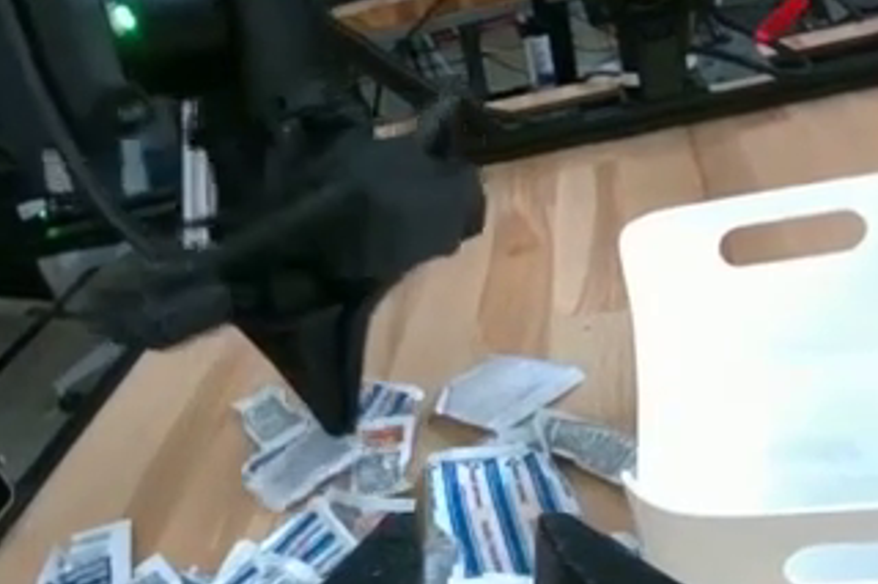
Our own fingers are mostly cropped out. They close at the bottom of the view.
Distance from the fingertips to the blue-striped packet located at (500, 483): 26cm.
